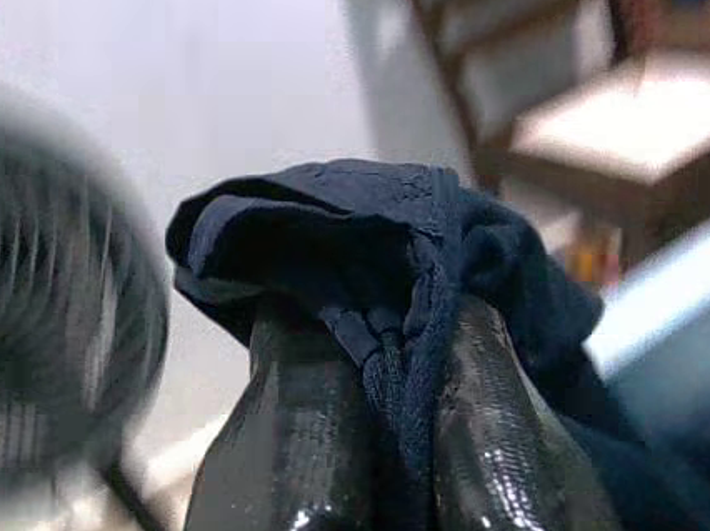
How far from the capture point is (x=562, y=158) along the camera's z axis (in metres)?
0.889

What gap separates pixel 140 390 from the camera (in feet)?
1.301

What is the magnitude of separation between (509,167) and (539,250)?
32.99 inches

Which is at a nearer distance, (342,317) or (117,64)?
(342,317)

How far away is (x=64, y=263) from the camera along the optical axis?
37.3cm

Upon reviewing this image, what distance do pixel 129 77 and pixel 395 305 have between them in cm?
86.6

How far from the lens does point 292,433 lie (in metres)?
0.063

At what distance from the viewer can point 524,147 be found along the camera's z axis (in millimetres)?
946

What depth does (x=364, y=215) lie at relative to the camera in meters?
0.081

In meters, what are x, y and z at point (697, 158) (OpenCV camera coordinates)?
(0.399, -0.124, 0.803)

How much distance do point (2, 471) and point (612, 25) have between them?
40.10 inches

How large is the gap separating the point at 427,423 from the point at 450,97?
95.7cm

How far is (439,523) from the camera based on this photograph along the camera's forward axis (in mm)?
62

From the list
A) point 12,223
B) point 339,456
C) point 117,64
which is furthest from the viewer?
point 117,64

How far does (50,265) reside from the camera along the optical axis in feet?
1.219

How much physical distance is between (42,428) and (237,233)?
356 millimetres

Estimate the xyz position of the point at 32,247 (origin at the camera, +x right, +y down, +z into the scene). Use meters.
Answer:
(-0.178, -0.010, 0.366)

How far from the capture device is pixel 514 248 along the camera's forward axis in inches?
3.72

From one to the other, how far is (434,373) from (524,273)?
0.115 feet

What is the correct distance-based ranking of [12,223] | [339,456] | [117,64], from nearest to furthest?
[339,456]
[12,223]
[117,64]

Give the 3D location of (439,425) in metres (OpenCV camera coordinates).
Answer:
(0.008, 0.015, 0.065)

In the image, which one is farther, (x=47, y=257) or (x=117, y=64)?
(x=117, y=64)

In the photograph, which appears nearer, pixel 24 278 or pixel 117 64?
pixel 24 278
